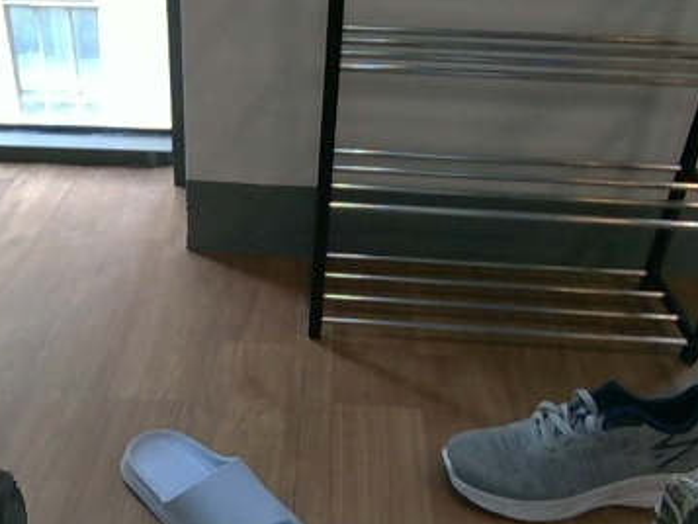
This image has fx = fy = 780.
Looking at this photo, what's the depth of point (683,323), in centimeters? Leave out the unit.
109

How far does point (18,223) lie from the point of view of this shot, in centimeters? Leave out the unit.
131

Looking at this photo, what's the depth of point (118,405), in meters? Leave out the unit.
0.88

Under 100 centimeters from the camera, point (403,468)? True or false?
true

